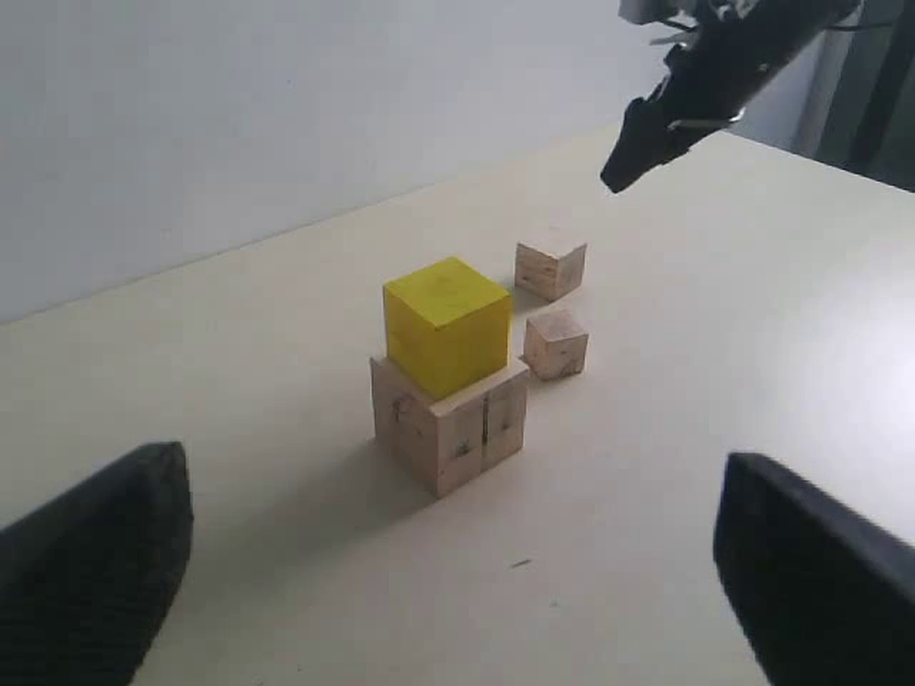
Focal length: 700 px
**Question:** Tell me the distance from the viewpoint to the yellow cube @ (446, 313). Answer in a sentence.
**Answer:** From the viewpoint of this photo, the yellow cube @ (446, 313) is 427 millimetres away.

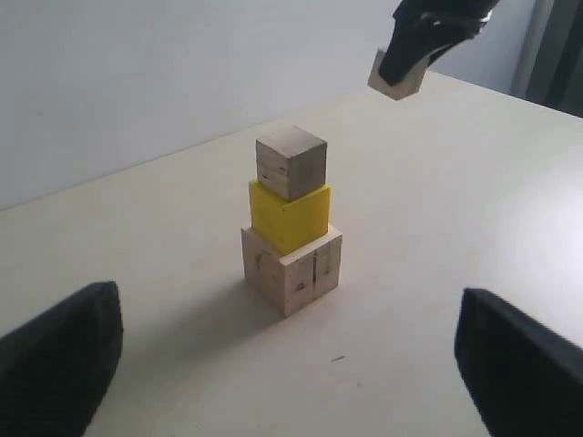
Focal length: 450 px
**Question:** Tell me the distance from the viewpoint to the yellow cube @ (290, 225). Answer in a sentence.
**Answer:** From the viewpoint of this photo, the yellow cube @ (290, 225) is 435 millimetres away.

